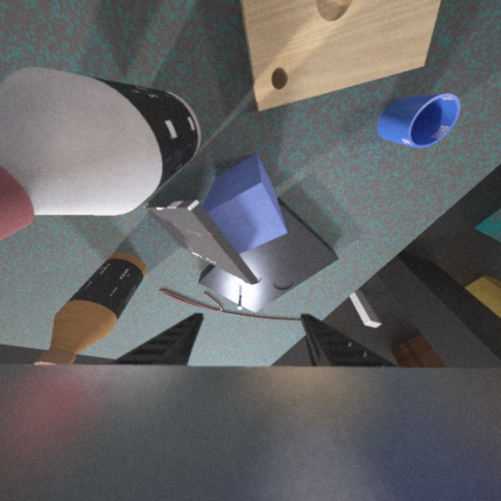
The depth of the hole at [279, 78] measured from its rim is 1 inch.
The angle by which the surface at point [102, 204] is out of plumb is 27 degrees.
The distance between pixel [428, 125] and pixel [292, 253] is 8 inches.
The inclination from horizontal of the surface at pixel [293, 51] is 0 degrees.
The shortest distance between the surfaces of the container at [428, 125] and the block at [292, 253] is 5 inches.
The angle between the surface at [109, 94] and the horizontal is 90 degrees.
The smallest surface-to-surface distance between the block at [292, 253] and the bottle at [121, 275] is 4 inches.
